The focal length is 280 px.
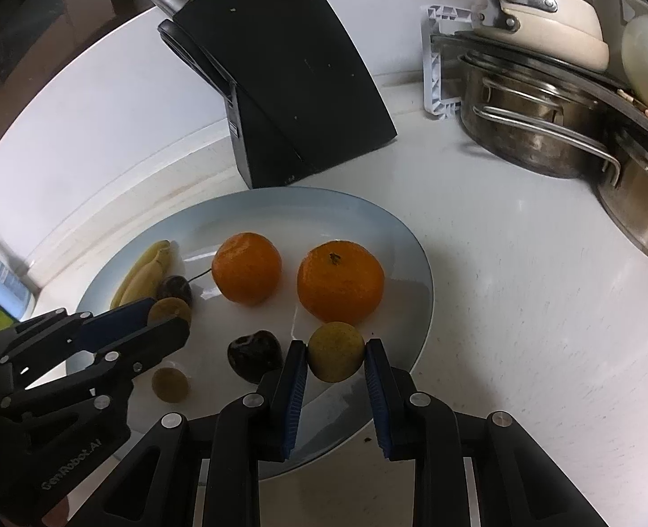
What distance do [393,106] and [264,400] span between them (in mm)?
397

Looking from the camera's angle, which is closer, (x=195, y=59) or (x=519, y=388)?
(x=519, y=388)

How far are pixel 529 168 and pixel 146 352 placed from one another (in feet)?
1.19

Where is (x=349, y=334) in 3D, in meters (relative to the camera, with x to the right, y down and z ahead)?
(0.011, 0.030, 0.115)

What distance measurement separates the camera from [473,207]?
208 millimetres

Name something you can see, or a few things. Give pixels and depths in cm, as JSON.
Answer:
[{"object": "white countertop", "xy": [510, 280], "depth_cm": 15.8}]

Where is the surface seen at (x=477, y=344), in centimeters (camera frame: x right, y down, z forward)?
(8.8, 4.6, 13.7)

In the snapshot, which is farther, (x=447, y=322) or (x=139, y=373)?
(x=447, y=322)

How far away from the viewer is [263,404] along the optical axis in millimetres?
75

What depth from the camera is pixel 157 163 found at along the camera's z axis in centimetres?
29.3

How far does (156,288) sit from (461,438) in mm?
203

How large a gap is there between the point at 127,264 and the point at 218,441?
245mm

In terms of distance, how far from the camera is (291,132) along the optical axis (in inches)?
9.12

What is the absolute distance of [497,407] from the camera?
0.11m

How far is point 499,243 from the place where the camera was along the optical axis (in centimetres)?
17.9

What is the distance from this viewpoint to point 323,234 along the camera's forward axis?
0.672 feet

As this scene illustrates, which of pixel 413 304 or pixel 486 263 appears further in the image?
pixel 486 263

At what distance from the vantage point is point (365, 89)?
0.23 m
